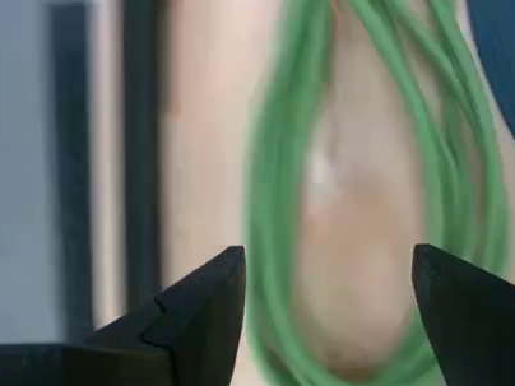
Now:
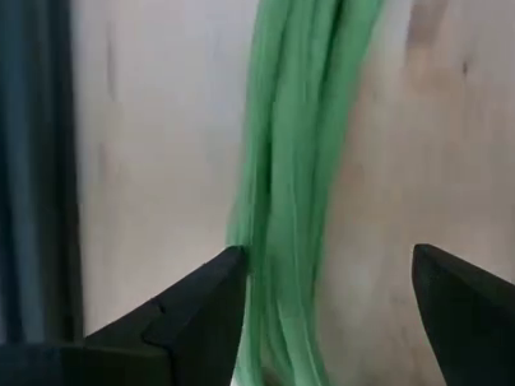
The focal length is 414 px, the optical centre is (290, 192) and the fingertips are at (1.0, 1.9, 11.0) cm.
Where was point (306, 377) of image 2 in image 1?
[291, 342]
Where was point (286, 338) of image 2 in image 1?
[275, 319]
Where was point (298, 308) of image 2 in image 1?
[283, 300]
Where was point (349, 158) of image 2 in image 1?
[304, 217]
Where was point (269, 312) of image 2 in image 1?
[264, 298]
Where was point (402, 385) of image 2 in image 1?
[351, 352]
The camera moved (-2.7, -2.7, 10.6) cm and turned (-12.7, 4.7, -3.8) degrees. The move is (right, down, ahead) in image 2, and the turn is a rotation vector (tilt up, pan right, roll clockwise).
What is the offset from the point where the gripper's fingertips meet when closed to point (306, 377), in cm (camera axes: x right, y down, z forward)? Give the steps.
Same point in image 1: (291, 342)
Lens distortion: small
With the camera's turn undone = (291, 342) rotated by (12.7, -4.7, 3.8) degrees = (251, 243)
Disparity in y = 243 - 377 = -134 px
Pixels from centre = 243 - 192 = 51 px
Depth = (focal length * move down - pixels from centre * move ahead) / disparity = (414 * (-2.7) - 51 * 10.6) / (-134) = (-1117.8 - 540.6) / (-134) = -1658.4 / (-134) = 12.4 cm
Right of the camera = (x - centre x) * depth / focal length = (306 - 290) * 12.4 / 414 = 0.5 cm
Down from the camera = (y - centre y) * depth / focal length = (377 - 192) * 12.4 / 414 = 5.5 cm
Offset = (right, down, depth) - fingertips = (0.5, 5.5, 12.4) - (1.0, 1.9, 11.0) = (-0.5, 3.6, 1.4) cm
Between the fingers? no
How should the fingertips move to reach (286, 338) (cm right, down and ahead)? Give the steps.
Same point in image 1: (275, 319)
Lens distortion: small
With the camera's turn undone = (275, 319) rotated by (12.7, -4.7, 3.8) degrees = (237, 222)
Disparity in y = 222 - 338 = -116 px
Pixels from centre = 222 - 192 = 30 px
Depth = (focal length * move down - pixels from centre * move ahead) / disparity = (414 * (-2.7) - 30 * 10.6) / (-116) = (-1117.8 - 318) / (-116) = -1435.8 / (-116) = 12.4 cm
Right of the camera = (x - centre x) * depth / focal length = (286 - 290) * 12.4 / 414 = -0.1 cm
Down from the camera = (y - centre y) * depth / focal length = (338 - 192) * 12.4 / 414 = 4.4 cm
Offset = (right, down, depth) - fingertips = (-0.1, 4.4, 12.4) - (1.0, 1.9, 11.0) = (-1.1, 2.5, 1.4) cm
Between the fingers? no
